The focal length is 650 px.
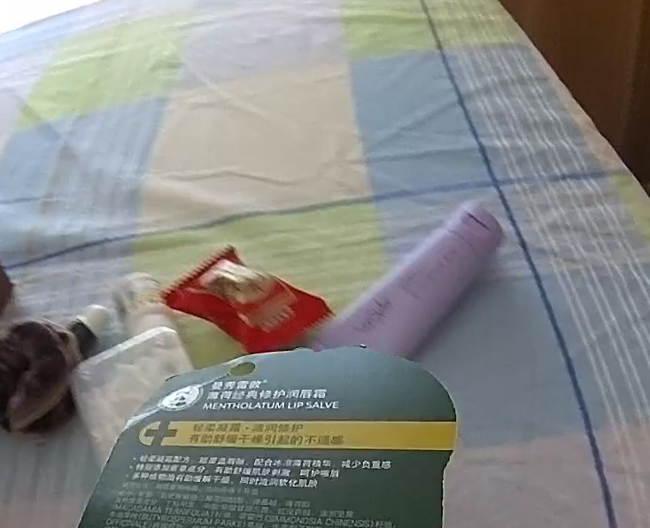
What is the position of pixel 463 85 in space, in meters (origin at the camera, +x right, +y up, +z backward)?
(0.105, 0.136, -0.480)

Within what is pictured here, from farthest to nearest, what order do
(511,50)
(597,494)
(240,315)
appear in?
(511,50) → (240,315) → (597,494)

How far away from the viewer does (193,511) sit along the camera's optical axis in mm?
132

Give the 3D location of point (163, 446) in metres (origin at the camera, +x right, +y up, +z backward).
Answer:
(-0.038, -0.043, -0.149)

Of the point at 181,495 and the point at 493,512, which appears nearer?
the point at 181,495

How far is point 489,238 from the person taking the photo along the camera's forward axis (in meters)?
0.330

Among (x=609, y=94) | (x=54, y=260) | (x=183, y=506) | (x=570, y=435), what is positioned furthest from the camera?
(x=609, y=94)

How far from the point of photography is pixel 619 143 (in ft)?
3.127

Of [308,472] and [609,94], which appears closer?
[308,472]

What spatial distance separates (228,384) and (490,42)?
454mm

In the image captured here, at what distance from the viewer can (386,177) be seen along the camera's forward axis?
41.3 centimetres

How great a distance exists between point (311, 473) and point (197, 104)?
0.419m

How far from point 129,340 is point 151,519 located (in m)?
0.184

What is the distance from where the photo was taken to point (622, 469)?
25.7 cm

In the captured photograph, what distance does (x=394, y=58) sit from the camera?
519 millimetres

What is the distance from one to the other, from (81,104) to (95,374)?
0.333 metres

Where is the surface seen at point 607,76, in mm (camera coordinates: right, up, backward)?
(409, 285, -874)

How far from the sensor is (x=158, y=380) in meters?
0.289

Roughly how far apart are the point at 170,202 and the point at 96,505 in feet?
1.011

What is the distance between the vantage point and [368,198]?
0.400 metres

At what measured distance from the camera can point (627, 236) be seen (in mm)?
355

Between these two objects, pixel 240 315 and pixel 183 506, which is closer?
pixel 183 506

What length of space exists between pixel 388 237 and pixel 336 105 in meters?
0.147
